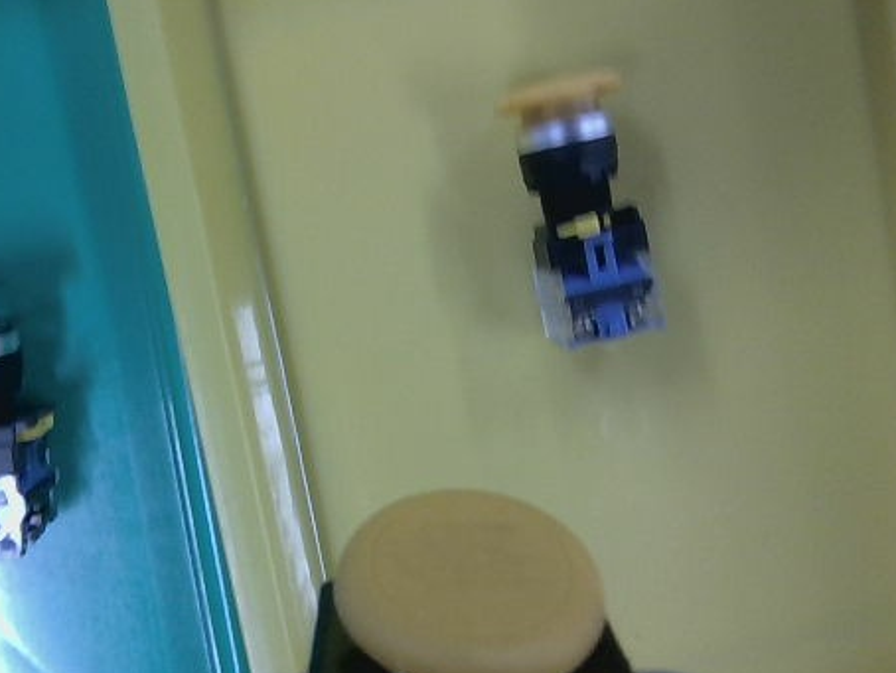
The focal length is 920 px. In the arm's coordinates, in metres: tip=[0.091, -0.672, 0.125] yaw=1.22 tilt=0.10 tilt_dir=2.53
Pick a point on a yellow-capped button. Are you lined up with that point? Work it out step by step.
Yellow-capped button: at (472, 595)
Spot straight below the gripper: (454, 636)
Gap right in the picture ≈ 0.000 m
Gap up in the picture ≈ 0.017 m
Picture right, in the arm's axes = (cos(yaw), sin(yaw)) = (cos(1.22), sin(1.22)) = (0.344, 0.939)
Picture up, in the arm's axes = (-sin(yaw), cos(yaw)) = (-0.939, 0.344)
Move = gap right × picture right + gap up × picture up = 0.000 × (0.344, 0.939) + 0.017 × (-0.939, 0.344) = (-0.016, 0.006) m
New position = tip + move = (0.091, -0.672) + (-0.016, 0.006) = (0.075, -0.666) m
Length of the move = √((-0.016)² + 0.006²) = 0.017 m
Lined up (within 0.02 m)? 0.017 < 0.02, so yes
